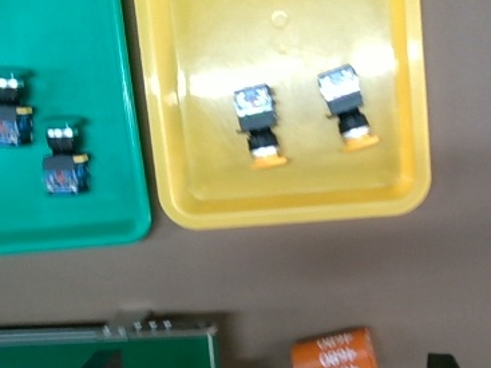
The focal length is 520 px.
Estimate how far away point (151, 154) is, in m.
0.53
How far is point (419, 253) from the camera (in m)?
0.53
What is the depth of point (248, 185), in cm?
53.3
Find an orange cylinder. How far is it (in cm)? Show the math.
Location: (339, 356)
Endpoints: (293, 367), (372, 350)
Size in the image = sqrt((372 - 293)^2 + (367 - 350)^2) = 81 px
Physical size: about 8.3 cm
Distance from the camera = focal length * physical size / size in the image = 520 * 8.3 / 81 = 53.3 cm
